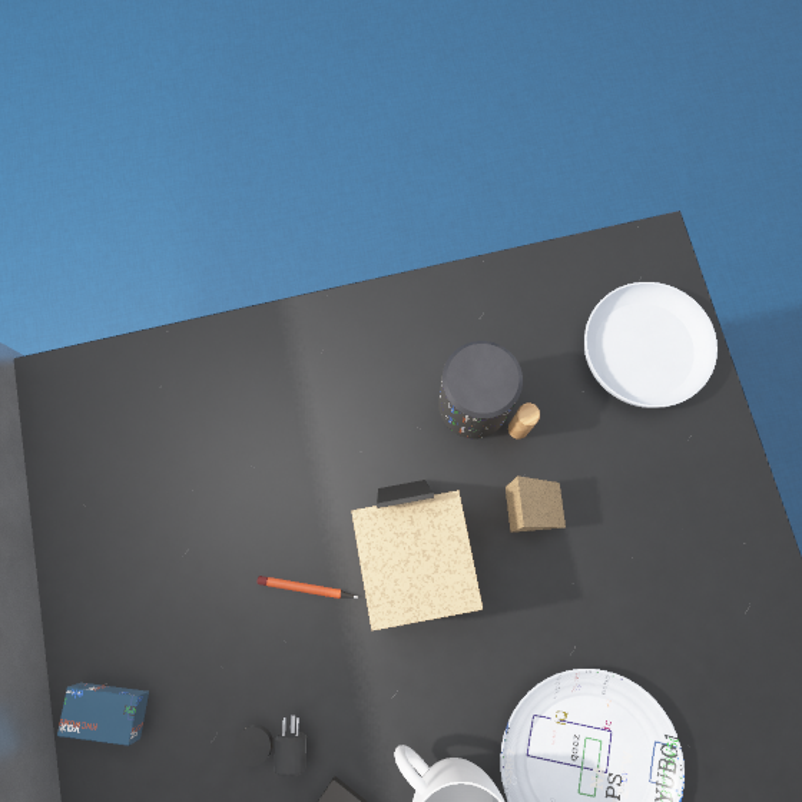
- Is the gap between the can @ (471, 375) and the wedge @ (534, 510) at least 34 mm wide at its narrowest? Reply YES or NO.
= YES.
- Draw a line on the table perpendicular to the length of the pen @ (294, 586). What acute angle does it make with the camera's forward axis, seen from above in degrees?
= 9
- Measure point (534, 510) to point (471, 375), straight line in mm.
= 140
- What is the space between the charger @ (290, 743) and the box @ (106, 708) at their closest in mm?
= 133
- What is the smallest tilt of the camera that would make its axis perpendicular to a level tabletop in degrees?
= 13
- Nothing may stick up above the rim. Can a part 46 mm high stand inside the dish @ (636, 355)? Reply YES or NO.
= NO.
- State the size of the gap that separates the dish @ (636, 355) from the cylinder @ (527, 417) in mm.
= 83
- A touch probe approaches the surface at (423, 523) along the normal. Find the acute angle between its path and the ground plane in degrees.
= 90
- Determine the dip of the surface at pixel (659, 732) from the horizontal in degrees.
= 28
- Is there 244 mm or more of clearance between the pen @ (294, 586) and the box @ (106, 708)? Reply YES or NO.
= NO.
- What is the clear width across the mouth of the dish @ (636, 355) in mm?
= 133
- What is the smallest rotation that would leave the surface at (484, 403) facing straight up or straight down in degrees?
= 0
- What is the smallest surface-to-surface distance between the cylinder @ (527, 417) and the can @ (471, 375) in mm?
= 5
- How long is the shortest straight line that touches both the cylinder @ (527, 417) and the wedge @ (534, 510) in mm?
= 49
